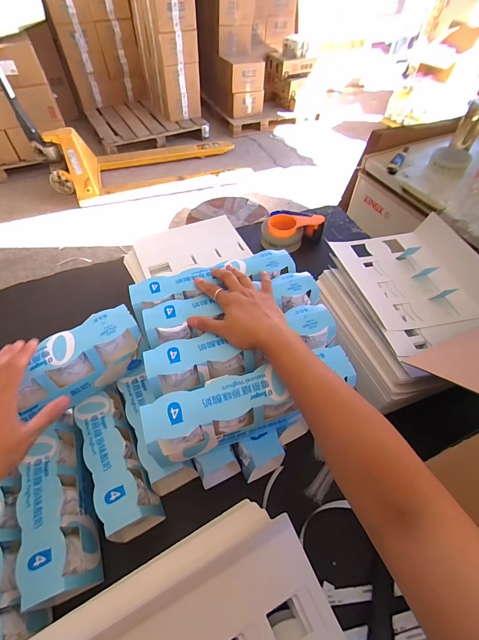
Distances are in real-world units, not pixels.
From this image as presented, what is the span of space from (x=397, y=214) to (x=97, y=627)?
1182 mm

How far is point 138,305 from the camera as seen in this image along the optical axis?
468 mm

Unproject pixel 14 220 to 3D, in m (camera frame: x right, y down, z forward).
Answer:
(-1.488, -0.655, 2.059)

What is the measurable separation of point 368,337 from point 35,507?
21.49 inches

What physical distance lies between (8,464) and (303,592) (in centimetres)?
33.7

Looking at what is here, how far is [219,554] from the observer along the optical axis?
13.98 inches

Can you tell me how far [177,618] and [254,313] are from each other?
0.338 meters

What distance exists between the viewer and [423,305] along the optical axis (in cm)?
62.3

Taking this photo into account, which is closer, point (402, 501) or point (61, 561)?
point (402, 501)

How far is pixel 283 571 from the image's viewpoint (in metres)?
0.341

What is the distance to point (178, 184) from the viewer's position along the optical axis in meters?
2.322

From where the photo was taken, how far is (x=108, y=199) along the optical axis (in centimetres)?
218.3

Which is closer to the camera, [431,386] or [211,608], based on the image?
[211,608]

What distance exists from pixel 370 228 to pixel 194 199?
1555 millimetres

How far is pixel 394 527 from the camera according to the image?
0.250 meters

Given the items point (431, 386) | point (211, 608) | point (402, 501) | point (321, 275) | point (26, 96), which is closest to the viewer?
point (402, 501)

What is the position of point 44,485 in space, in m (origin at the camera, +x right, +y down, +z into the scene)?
(-0.253, 0.214, 0.405)

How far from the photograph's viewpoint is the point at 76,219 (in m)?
2.157

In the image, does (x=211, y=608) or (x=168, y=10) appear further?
(x=168, y=10)

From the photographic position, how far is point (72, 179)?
6.923 feet

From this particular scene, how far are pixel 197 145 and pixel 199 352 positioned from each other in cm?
265.4

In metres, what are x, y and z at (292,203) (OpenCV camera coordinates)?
(0.384, -0.841, 2.258)

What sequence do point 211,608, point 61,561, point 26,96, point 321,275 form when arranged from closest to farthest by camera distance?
point 211,608 < point 61,561 < point 321,275 < point 26,96
